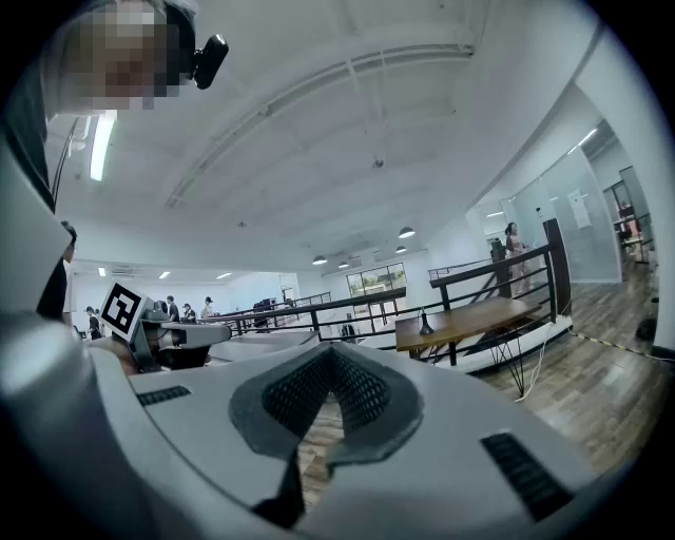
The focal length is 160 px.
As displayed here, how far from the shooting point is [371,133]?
241.5cm

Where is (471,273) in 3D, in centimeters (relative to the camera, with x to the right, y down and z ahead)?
(135.4, 6.5, 131.0)

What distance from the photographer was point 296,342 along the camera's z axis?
1.401 meters

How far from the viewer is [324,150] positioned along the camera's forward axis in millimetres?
2653

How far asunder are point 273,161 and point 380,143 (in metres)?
2.139

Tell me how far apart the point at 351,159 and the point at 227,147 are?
2.383 meters

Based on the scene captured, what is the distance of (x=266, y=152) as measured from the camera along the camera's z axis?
233.6cm

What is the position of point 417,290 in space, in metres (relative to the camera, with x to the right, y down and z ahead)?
(0.528, 0.154, 0.971)

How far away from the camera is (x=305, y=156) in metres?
2.699

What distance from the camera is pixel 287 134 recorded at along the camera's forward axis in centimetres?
211.8

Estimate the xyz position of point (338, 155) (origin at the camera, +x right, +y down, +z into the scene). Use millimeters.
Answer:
(30, -2274, 2851)

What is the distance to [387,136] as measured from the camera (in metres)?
2.515

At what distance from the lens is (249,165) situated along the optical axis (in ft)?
8.078

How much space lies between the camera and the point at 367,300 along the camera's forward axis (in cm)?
164.7
